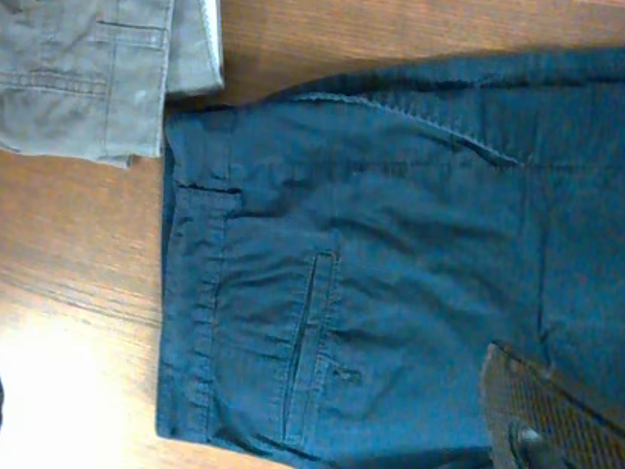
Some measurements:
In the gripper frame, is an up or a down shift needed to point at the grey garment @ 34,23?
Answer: up
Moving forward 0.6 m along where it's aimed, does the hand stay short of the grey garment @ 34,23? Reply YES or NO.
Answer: NO.
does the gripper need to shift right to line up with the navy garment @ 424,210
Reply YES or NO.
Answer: YES.
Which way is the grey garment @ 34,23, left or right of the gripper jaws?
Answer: left
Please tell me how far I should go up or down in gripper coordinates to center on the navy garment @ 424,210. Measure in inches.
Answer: 2.9 down
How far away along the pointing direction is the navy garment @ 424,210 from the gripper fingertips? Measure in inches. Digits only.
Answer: 8.1
